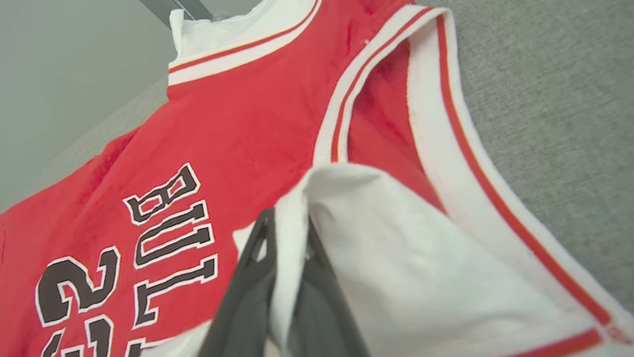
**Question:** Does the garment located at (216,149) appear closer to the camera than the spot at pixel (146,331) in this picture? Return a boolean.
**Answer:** False

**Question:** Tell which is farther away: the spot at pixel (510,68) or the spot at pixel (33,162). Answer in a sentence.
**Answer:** It would be the spot at pixel (33,162).

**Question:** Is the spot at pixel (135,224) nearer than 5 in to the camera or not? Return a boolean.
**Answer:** False

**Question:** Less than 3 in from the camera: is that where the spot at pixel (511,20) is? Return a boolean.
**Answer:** False

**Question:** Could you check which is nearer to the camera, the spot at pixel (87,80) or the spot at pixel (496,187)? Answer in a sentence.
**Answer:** That's the spot at pixel (496,187).

